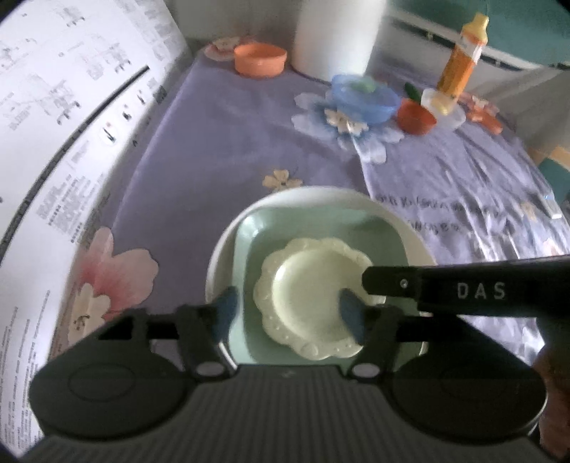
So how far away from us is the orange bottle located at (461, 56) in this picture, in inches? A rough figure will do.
13 in.
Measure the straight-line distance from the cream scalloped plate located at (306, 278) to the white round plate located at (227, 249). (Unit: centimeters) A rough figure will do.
About 6 cm, straight-line.
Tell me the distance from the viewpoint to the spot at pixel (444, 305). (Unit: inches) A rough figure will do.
It's about 3 in away.
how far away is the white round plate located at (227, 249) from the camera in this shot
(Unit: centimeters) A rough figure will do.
Depth: 20 cm.
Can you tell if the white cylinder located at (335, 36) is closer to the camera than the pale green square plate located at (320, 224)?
no
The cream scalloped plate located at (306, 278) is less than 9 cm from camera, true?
no
